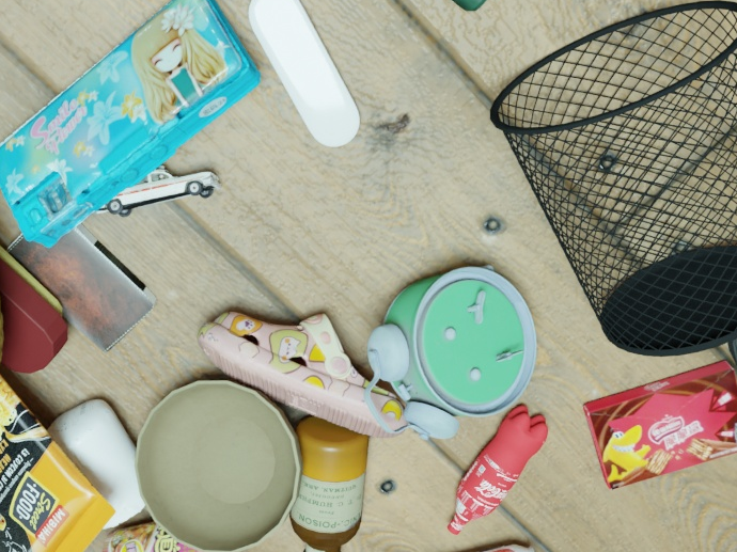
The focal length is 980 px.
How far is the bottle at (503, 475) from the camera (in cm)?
91.1
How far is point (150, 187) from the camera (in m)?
0.793
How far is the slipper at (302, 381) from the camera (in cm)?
85.5
